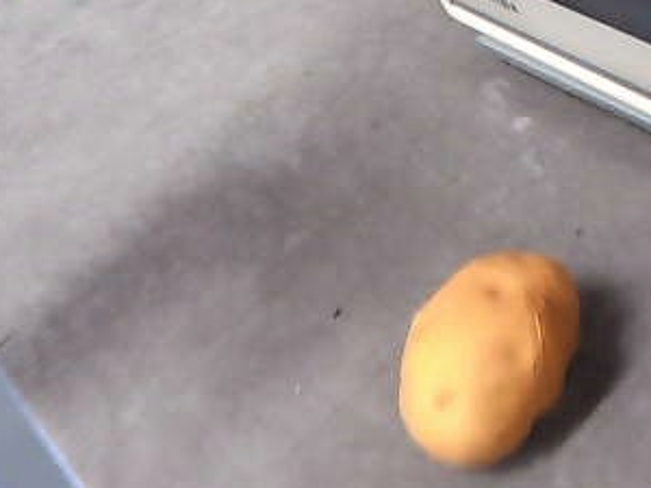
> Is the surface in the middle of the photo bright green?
No, the surface is grey.
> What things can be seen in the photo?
A potato on a grey surface, part of a silver-edged object with a dark panel in the top right corner, and a bit of something blue-grey in the bottom left corner.
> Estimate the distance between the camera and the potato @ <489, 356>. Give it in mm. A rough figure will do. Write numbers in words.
Three hundred seventy-seven millimetres
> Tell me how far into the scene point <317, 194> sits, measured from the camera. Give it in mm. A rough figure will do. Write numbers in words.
Five hundred forty-two millimetres
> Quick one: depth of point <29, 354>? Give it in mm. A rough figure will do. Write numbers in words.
Five hundred fifty-seven millimetres
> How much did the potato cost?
I can't tell what it cost from the photo.
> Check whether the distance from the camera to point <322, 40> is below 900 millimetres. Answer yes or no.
Yes
